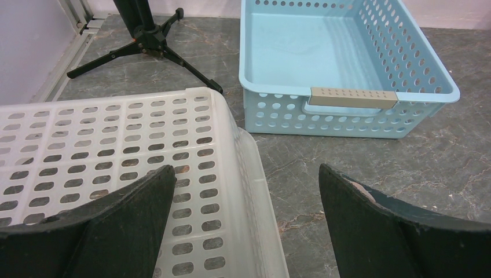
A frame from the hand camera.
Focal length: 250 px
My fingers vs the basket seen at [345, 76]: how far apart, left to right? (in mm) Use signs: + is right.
142
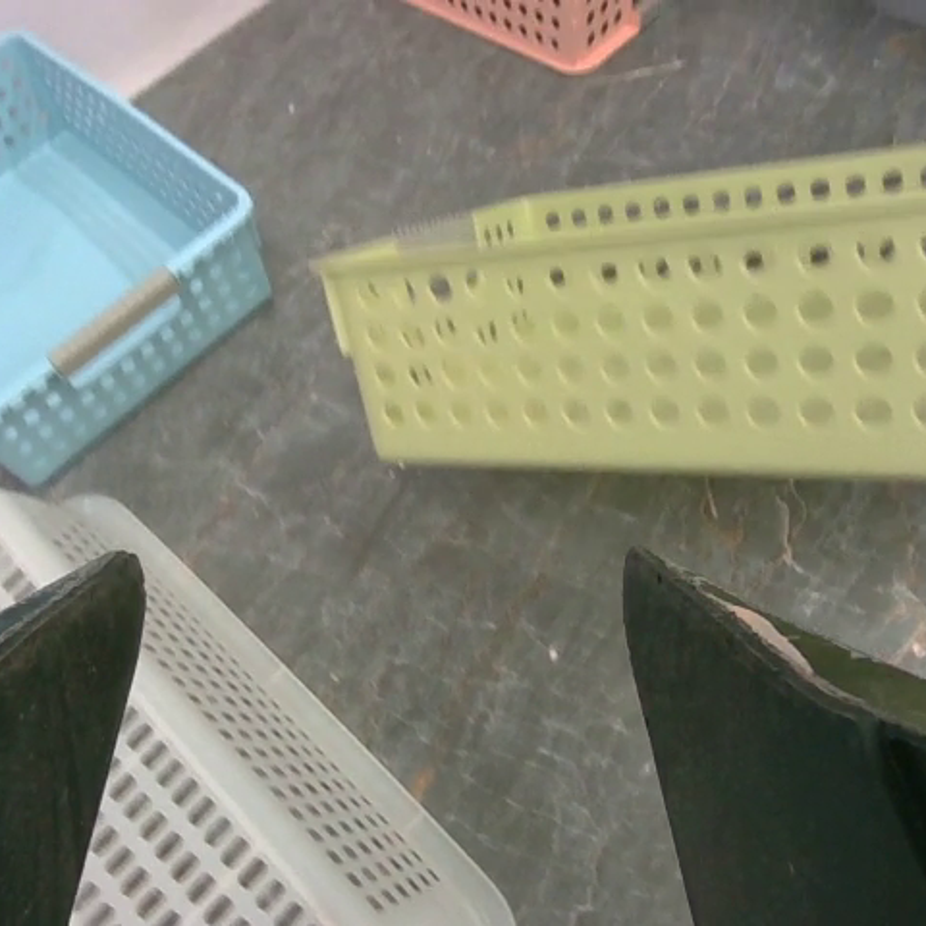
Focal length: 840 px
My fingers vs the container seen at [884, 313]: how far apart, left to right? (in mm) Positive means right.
140
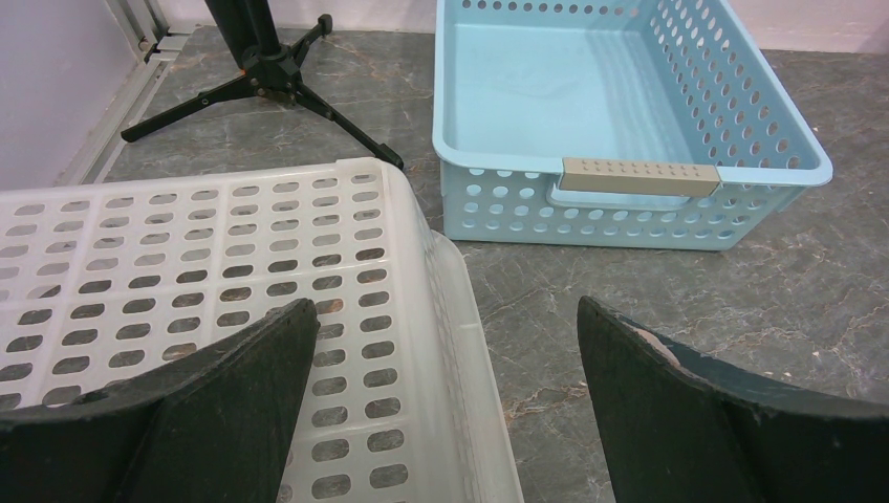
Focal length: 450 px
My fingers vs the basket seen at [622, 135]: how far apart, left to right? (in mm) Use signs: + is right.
140
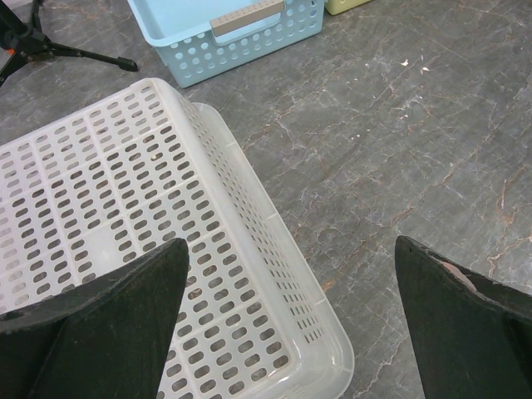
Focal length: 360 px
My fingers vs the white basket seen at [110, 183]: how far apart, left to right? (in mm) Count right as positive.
-139
